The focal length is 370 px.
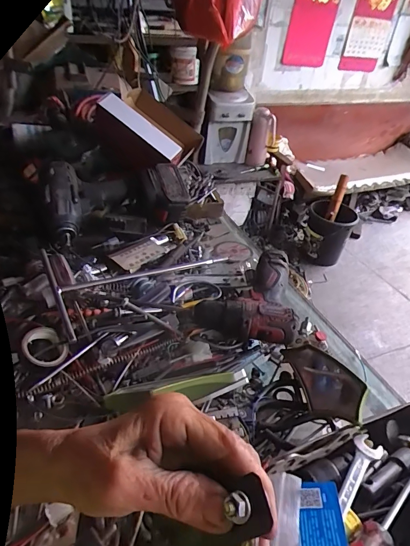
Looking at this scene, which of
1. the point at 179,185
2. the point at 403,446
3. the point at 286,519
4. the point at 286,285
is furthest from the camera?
the point at 179,185

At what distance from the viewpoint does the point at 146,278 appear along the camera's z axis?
1.939 ft

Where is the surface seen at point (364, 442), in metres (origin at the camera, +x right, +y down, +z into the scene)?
(0.172, 0.183, 0.396)

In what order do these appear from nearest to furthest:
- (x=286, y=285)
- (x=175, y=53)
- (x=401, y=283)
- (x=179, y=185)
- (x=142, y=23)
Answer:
(x=286, y=285)
(x=179, y=185)
(x=142, y=23)
(x=175, y=53)
(x=401, y=283)

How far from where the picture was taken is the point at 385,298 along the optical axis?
231.1 cm

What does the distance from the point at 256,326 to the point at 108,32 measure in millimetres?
2416

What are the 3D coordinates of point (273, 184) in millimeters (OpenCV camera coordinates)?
(467, -602, 2509)

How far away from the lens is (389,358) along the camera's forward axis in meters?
1.923

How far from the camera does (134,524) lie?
1.077 ft

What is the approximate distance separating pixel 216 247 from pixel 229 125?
6.466 feet

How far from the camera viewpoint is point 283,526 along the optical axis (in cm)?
27.2

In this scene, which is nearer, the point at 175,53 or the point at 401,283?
the point at 175,53

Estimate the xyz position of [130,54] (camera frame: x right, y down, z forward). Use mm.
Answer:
(-290, -848, 1426)

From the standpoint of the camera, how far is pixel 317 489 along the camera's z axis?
34.2cm

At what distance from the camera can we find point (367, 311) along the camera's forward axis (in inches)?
86.93

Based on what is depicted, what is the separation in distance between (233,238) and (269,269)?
0.187m

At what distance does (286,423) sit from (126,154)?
0.686m

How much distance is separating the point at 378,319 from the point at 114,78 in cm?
186.6

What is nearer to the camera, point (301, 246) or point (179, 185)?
point (179, 185)

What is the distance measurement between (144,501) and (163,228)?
0.593m

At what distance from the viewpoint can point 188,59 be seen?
1.961 meters

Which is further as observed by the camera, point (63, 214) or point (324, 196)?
point (324, 196)

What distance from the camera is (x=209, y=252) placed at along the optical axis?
740 mm
